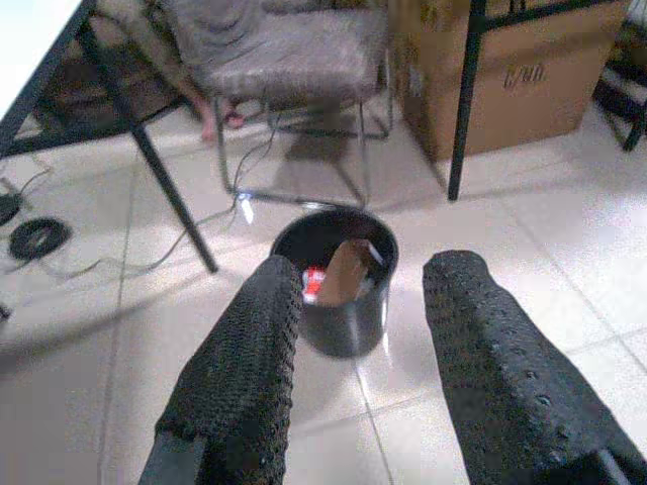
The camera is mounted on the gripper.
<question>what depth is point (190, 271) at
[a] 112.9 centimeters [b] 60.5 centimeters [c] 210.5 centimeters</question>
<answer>[a] 112.9 centimeters</answer>
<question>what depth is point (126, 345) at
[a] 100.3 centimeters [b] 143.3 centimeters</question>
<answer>[a] 100.3 centimeters</answer>
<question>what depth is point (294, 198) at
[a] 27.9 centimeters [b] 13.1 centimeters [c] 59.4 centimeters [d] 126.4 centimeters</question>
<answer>[d] 126.4 centimeters</answer>
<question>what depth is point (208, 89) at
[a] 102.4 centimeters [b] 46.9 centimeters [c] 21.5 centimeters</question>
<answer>[a] 102.4 centimeters</answer>
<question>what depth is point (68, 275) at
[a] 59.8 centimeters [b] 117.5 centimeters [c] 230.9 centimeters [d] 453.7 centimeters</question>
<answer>[b] 117.5 centimeters</answer>
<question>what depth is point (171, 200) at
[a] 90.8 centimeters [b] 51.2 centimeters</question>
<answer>[a] 90.8 centimeters</answer>
